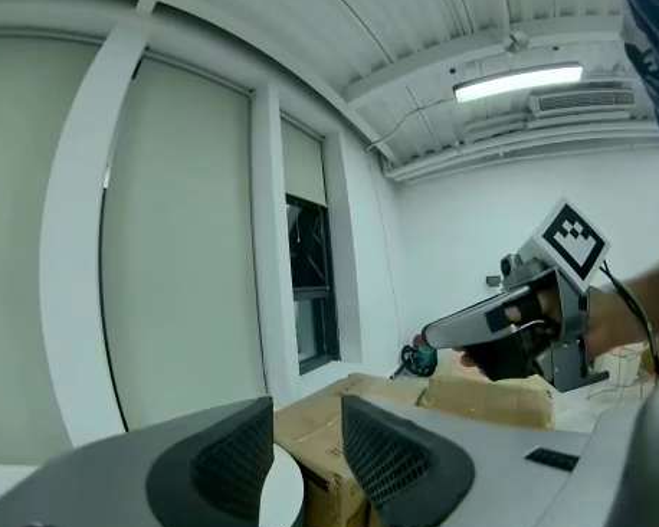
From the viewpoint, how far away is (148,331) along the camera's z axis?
2.306ft

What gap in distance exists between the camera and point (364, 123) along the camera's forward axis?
1978 mm

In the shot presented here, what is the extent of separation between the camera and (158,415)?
0.640 m

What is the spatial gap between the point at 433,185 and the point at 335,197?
1680 millimetres

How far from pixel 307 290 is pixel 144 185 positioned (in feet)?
4.088

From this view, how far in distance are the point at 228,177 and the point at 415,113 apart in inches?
81.73

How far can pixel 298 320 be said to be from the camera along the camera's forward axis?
1.761 meters

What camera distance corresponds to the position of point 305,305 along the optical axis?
1844 mm

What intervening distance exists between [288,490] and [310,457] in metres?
0.124

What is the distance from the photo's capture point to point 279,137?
1.263 meters

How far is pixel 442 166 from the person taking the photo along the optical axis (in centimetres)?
250.1

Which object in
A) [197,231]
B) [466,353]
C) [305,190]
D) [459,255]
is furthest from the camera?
[459,255]

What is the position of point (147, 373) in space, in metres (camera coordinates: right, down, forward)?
(-0.760, 0.446, 0.654)

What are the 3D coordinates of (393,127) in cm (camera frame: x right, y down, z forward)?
(74.9, -156.8, 233.5)

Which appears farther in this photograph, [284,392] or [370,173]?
[370,173]

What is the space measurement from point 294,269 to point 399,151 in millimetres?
2219

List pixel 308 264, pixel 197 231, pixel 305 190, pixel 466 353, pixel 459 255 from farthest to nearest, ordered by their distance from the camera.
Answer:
pixel 459 255 > pixel 308 264 > pixel 305 190 > pixel 197 231 > pixel 466 353

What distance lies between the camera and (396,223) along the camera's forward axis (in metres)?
2.791

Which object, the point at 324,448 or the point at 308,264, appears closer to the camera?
the point at 324,448

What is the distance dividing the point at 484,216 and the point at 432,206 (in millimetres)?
662

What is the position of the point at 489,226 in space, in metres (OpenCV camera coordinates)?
(1.958, -0.490, 2.411)

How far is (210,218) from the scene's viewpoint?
103.0cm

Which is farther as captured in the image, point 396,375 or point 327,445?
point 396,375
